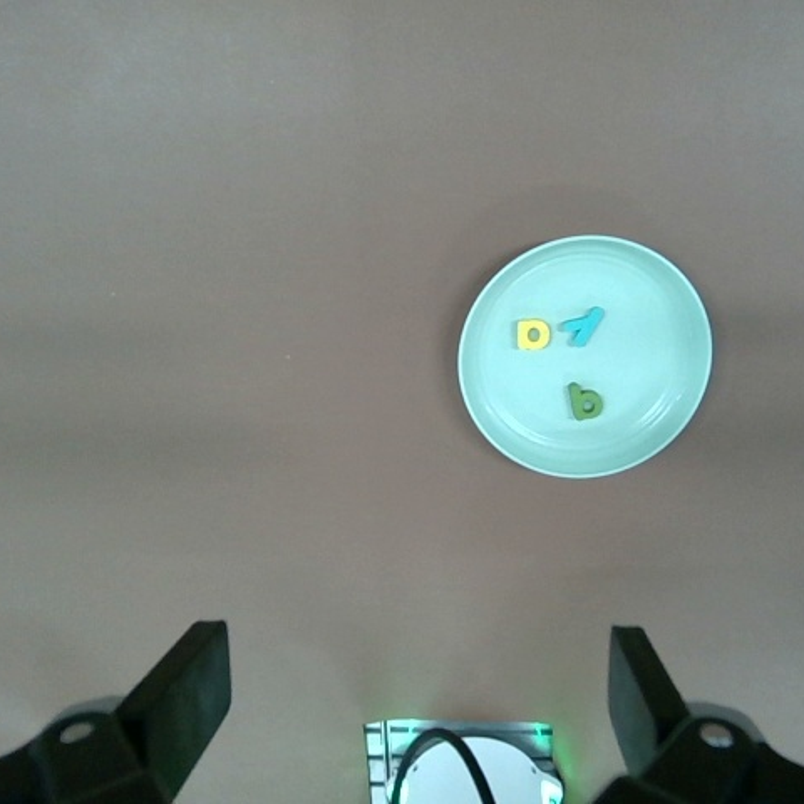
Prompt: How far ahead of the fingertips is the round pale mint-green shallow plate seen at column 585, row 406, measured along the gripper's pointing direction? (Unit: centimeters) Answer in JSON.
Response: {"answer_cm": 37.4}

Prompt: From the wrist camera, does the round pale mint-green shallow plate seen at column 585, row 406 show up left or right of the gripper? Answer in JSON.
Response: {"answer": "right"}

